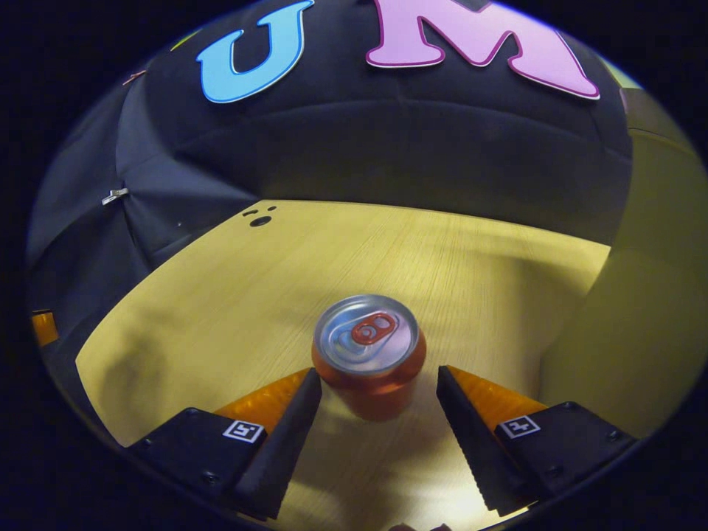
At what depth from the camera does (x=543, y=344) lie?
0.596 feet

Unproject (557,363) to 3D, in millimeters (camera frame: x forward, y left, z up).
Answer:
(155, -211, -117)

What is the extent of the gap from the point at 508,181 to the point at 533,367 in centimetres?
33.4

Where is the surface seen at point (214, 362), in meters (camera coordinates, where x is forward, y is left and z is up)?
(0.226, 0.171, -0.129)

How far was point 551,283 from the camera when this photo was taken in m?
0.249

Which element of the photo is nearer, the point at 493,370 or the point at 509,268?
the point at 493,370

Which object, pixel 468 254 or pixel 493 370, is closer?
pixel 493 370

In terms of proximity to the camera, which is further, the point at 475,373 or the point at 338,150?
the point at 338,150

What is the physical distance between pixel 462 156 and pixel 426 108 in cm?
11.0

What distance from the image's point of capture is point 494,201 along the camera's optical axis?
367 mm

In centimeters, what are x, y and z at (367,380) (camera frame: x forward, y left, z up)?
(9.8, -0.5, -6.1)

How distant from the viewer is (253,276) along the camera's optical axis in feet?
1.157

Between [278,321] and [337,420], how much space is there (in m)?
0.152

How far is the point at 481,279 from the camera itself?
11.11 inches

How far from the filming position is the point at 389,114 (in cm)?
30.3

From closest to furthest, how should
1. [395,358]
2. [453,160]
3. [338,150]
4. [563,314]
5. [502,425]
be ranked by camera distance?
1. [502,425]
2. [395,358]
3. [563,314]
4. [453,160]
5. [338,150]

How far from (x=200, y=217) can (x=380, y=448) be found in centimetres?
80.4

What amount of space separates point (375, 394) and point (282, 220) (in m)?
0.480

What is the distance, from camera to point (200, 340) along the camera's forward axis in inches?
10.08

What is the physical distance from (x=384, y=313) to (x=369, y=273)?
0.658 ft

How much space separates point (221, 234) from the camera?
51.0 centimetres

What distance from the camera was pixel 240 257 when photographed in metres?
0.408

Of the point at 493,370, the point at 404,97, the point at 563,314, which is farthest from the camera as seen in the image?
the point at 404,97
